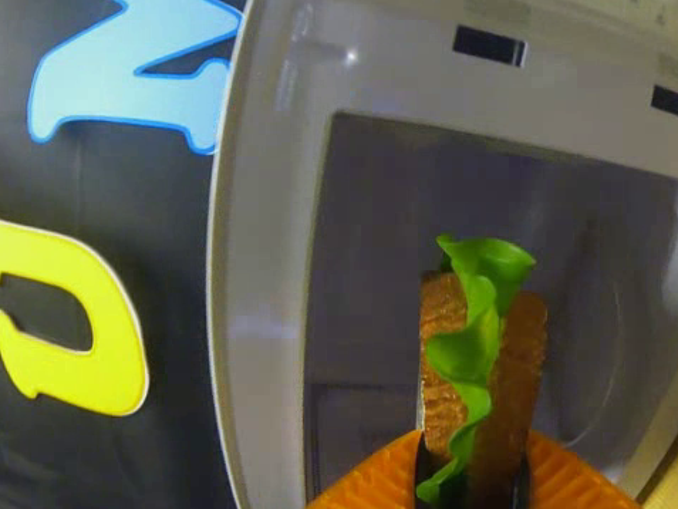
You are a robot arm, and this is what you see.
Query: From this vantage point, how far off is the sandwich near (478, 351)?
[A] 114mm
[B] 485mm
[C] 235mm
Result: A
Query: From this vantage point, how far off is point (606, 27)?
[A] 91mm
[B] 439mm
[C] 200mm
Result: A
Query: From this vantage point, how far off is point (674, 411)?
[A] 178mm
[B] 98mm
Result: A
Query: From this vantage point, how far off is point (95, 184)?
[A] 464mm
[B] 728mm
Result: A
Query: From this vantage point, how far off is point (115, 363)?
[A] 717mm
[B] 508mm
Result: B
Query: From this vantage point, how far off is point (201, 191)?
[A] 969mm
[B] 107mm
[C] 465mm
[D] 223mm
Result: C
